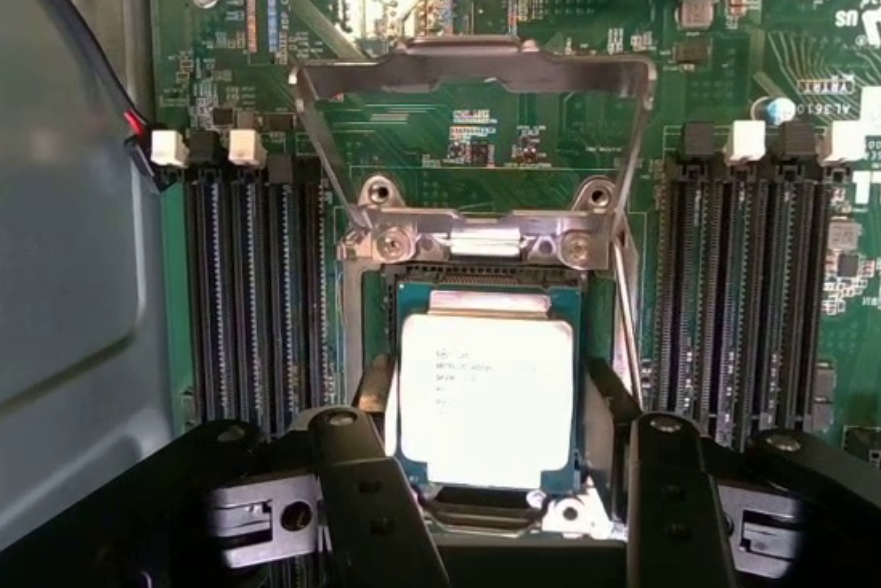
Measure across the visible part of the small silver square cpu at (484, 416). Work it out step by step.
Actual span: about 4.0 cm
Opposite edges: (481, 487), (490, 319)
Apparent span = sqrt((490 - 481)^2 + (487 - 319)^2) = 168 px
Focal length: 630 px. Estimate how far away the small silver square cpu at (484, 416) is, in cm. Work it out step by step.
Depth = focal length * actual span / apparent span = 630 * 4.0 / 168 = 15.0 cm
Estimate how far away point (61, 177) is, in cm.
14.3
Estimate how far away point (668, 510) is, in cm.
8.0
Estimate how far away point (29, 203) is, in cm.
13.3
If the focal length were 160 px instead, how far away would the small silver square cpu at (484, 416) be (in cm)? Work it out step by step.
Depth = focal length * actual span / apparent span = 160 * 4.0 / 168 = 3.8 cm
